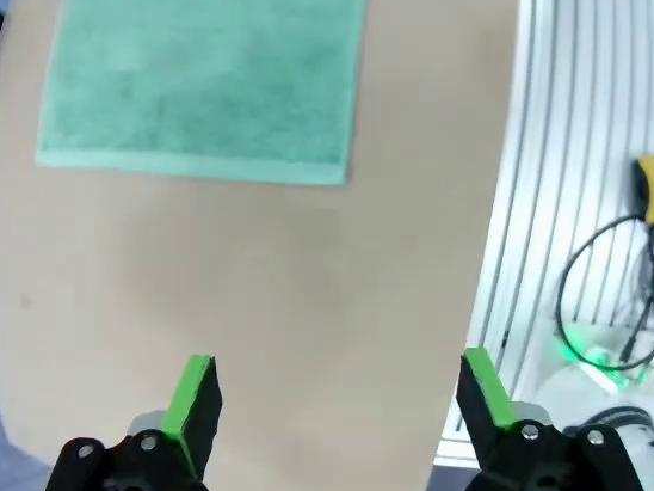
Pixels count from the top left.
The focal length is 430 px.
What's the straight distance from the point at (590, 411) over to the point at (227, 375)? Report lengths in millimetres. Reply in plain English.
That's roughly 395 millimeters.

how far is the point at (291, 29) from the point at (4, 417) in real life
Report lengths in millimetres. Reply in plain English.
It comes to 651 millimeters.

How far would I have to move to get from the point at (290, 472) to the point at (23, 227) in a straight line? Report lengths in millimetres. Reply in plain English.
I'd say 412 millimeters.

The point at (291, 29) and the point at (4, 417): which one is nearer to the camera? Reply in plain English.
The point at (291, 29) is closer to the camera.

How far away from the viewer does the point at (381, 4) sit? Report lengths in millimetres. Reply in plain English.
Estimated at 339 millimeters.

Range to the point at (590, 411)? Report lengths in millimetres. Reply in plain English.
395 millimeters or so.

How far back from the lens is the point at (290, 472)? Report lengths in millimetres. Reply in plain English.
Somewhere near 420 millimeters.

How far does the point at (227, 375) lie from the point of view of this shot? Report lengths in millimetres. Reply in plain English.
Around 410 millimeters.

